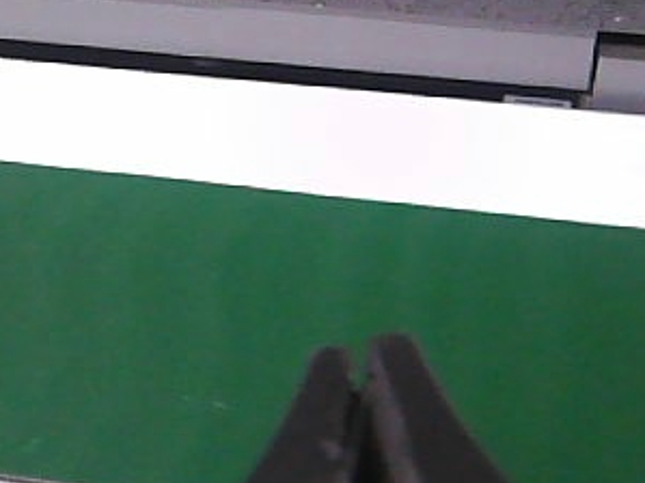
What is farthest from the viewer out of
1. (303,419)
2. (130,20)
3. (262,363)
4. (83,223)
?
(130,20)

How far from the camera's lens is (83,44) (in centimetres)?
63.0

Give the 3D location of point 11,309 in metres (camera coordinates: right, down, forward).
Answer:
(-0.113, 0.024, 0.396)

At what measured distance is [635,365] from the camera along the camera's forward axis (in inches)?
14.27

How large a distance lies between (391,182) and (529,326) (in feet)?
0.573

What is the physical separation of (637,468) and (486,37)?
0.297 meters

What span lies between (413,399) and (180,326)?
0.293 metres

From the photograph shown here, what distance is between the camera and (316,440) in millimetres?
93

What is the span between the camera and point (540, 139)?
0.558 meters

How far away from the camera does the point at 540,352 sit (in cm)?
36.9

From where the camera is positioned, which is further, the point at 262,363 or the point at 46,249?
the point at 46,249

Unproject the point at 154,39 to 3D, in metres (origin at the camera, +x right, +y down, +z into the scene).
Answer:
(-0.099, -0.118, 0.616)

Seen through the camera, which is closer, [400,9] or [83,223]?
[83,223]

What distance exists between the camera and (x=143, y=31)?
0.614 m

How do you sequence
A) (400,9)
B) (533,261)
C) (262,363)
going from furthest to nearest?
(400,9) > (533,261) > (262,363)

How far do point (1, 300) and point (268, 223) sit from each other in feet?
0.338

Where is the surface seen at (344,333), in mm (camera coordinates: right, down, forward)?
(8, 32, 380)

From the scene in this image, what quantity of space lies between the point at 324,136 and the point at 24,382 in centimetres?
24.3

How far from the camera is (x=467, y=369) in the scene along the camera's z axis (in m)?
0.365

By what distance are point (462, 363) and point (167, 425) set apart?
0.101 meters

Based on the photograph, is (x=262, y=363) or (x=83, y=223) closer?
(x=262, y=363)

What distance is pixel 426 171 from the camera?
1.779 feet

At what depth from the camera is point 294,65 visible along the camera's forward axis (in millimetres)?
609
